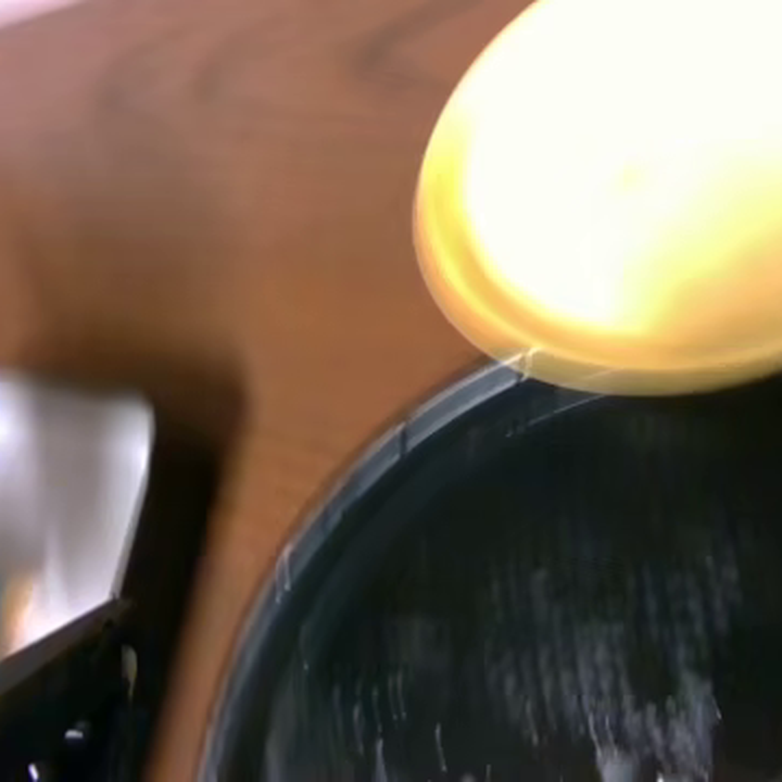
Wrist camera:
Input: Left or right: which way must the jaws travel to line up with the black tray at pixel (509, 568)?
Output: right
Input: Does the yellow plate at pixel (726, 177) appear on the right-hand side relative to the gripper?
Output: yes
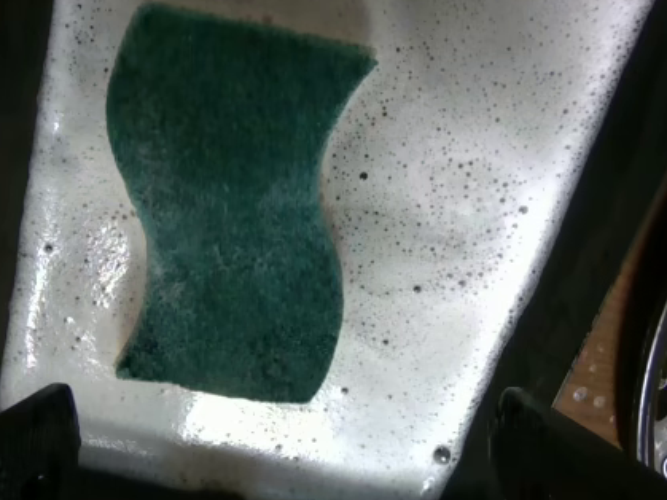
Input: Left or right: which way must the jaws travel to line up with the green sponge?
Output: left
